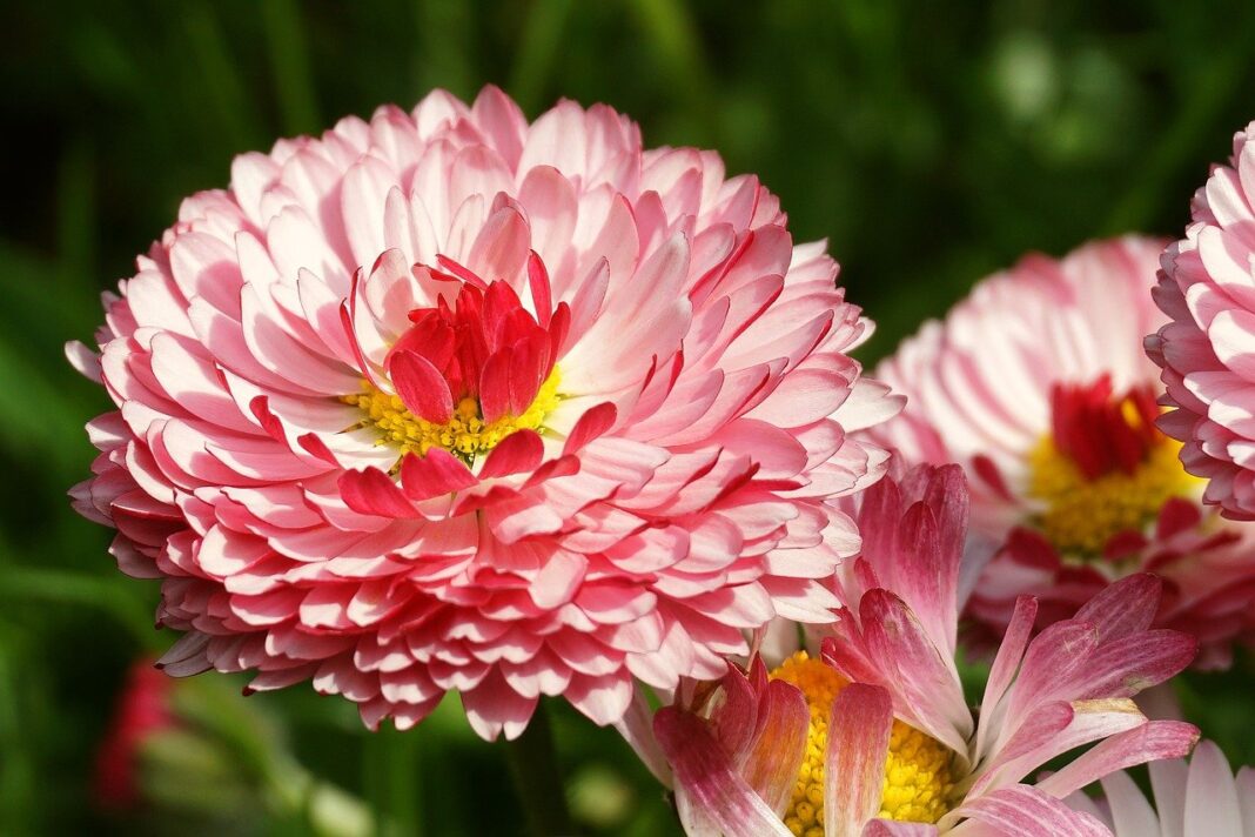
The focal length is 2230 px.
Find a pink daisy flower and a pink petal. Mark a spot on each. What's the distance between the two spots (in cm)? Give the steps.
Pink daisy flower: at (476, 414), depth ≈ 13.9 cm
Pink petal: at (1123, 755), depth ≈ 12.2 cm
Offset in the image plane ≈ 4.1 cm
Depth offset = 13.9 - 12.2 = 1.7 cm
Straight-line distance = √(offset in the image plane² + depth offset²) = √(4.1² + 1.7²) = 4.4 cm
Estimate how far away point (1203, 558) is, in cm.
15.5
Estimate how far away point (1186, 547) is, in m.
0.154
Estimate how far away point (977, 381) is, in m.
0.182
